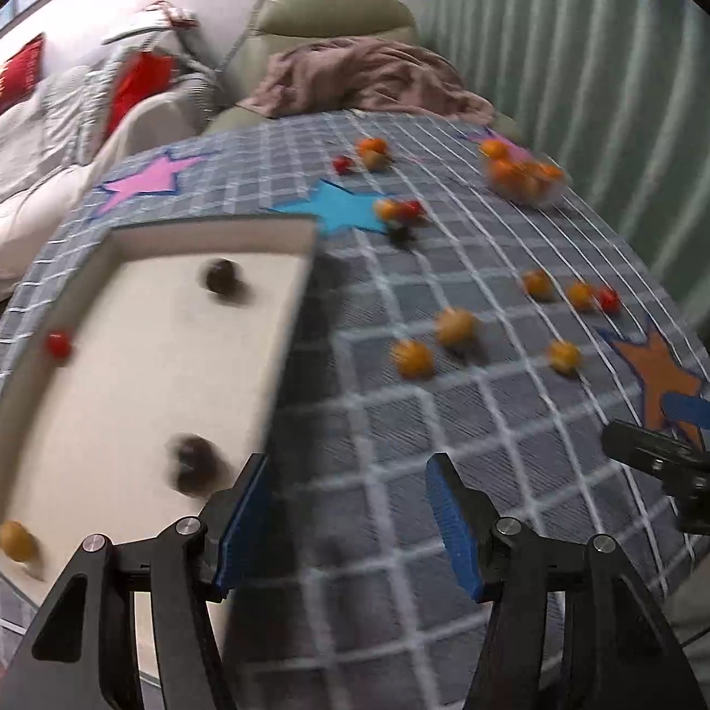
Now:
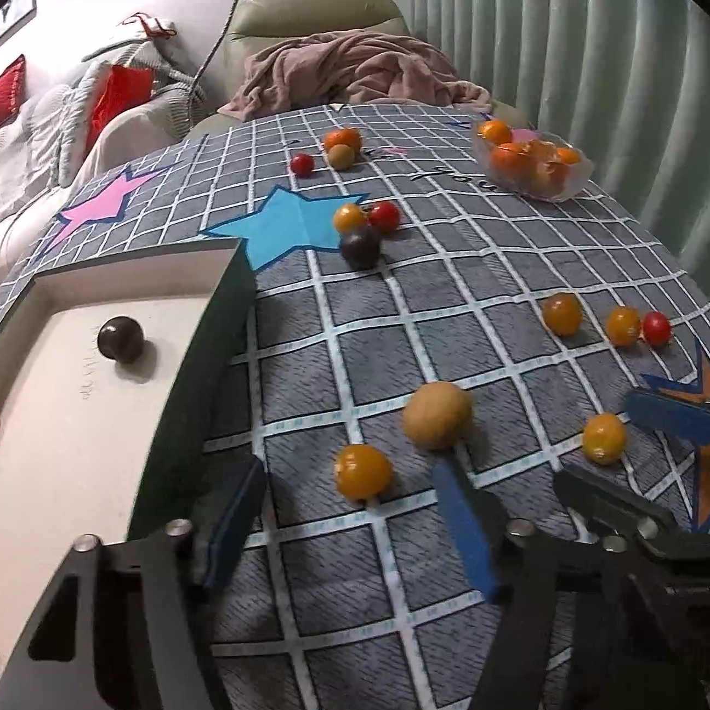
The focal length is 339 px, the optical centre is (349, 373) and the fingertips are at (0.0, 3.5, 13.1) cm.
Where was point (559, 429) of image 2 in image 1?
[533, 350]
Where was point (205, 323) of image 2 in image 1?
[300, 270]
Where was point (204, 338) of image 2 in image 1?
[299, 279]
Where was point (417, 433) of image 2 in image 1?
[444, 336]
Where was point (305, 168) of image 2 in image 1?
[344, 167]
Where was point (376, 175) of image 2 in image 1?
[400, 179]
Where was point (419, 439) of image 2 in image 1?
[446, 340]
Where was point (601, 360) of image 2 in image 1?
[564, 315]
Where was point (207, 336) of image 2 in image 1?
[301, 278]
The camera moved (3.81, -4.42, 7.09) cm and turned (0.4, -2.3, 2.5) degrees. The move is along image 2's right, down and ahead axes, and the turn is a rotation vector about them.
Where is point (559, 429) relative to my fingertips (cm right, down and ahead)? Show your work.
In image 1: (533, 350)
Lens distortion: too large to triangulate
Depth by eye ≈ 12.9 cm
Right of the camera ≈ 9.4 cm
Down from the camera ≈ 2.5 cm
Offset = (right, down, depth) - fingertips = (9.4, 2.5, 12.9) - (0.0, 3.5, 13.1) = (9.4, -1.0, -0.2) cm
Would closing now pinch that exact spot? no
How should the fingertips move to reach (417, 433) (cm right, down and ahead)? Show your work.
In image 1: (444, 336)
Lens distortion: small
Corrected for the turn = (444, 336) rotated by (-0.4, 2.3, -2.5) degrees = (457, 334)
Parallax in y = 334 - 433 = -99 px
Pixels from centre = 334 - 373 = -39 px
Depth = (focal length · move down - pixels from centre · move ahead) / parallax = (339 · (-4.42) - (-39) · 7.09) / (-99) = (-1498.38 - (-276.51)) / (-99) = -1221.87 / (-99) = 12.3 cm
Right of the camera = (x - centre x) · depth / focal length = (417 - 349) · 12.3 / 339 = 2.5 cm
Down from the camera = (y - centre y) · depth / focal length = (433 - 373) · 12.3 / 339 = 2.2 cm
Offset = (right, down, depth) - fingertips = (2.5, 2.2, 12.3) - (0.0, 3.5, 13.1) = (2.5, -1.3, -0.8) cm
Would closing now pinch that exact spot? maybe
